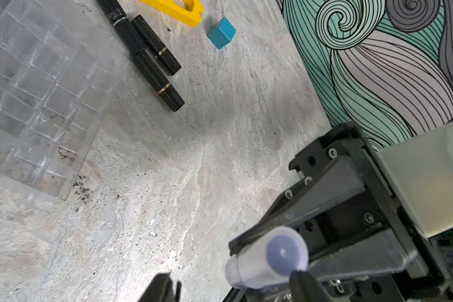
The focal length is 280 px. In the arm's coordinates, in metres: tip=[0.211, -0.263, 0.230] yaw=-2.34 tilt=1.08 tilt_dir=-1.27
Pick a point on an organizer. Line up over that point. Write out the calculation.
Organizer: pixel (9, 87)
Spot straight below the gripper: (61, 270)
Gap right in the picture ≈ -0.074 m
Gap up in the picture ≈ 0.140 m
Picture right, in the arm's axes = (cos(yaw), sin(yaw)) = (cos(-2.34), sin(-2.34)) = (-0.696, -0.718)
Picture up, in the arm's axes = (-sin(yaw), cos(yaw)) = (0.718, -0.696)
Move = gap right × picture right + gap up × picture up = -0.074 × (-0.696, -0.718) + 0.140 × (0.718, -0.696) = (0.152, -0.044) m
New position = tip + move = (0.211, -0.263) + (0.152, -0.044) = (0.363, -0.307) m
Length of the move = √(0.152² + (-0.044)²) = 0.158 m
Already lined up (within 0.02 m)? 0.158 ≥ 0.02, so no
